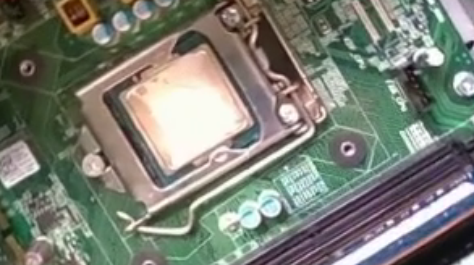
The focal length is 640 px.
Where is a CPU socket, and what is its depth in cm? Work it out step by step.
Pixel: (214, 100)
Edges: (99, 172), (291, 51)
Size in the image = √((291 − 99)² + (172 − 51)²) = 227 px
Actual size ≈ 7.2 cm
Depth = focal length × actual size / size in the image = 640 × 7.2 / 227 = 20.3 cm
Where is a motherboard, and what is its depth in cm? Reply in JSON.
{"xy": [125, 28], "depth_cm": 19.7}
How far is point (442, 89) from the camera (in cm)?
20.8
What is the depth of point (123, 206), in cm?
20.7
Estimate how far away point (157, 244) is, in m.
0.21
